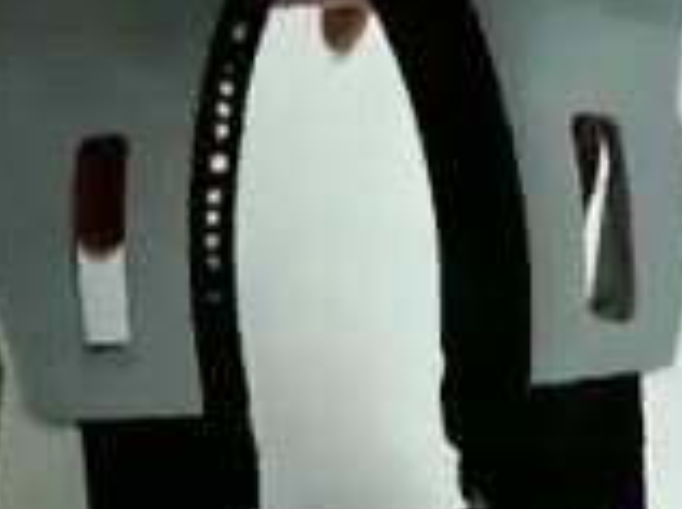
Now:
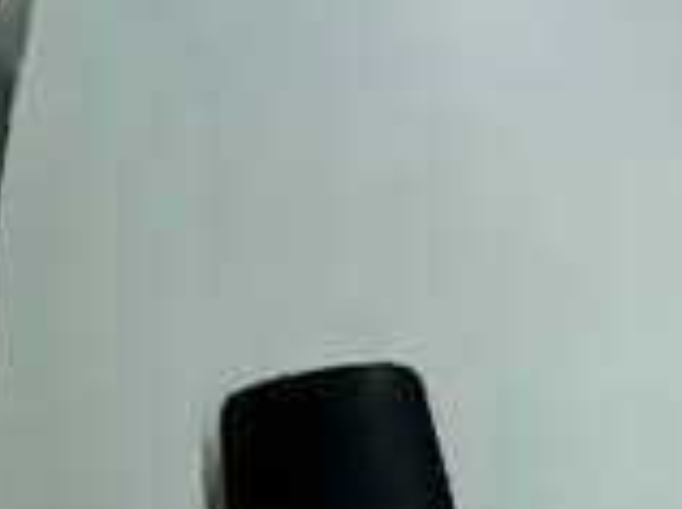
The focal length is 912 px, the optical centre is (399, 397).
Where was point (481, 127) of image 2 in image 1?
hidden
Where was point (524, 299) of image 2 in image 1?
hidden
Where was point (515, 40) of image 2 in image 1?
hidden
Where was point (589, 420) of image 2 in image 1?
out of view
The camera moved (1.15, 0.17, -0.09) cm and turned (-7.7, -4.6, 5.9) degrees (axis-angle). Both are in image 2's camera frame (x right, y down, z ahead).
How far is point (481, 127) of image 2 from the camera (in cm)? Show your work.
Same point in image 1: hidden, so can't triangulate
Depth ~ 21.8 cm
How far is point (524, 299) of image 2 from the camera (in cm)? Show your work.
Same point in image 1: hidden, so can't triangulate
Depth ~ 18.7 cm
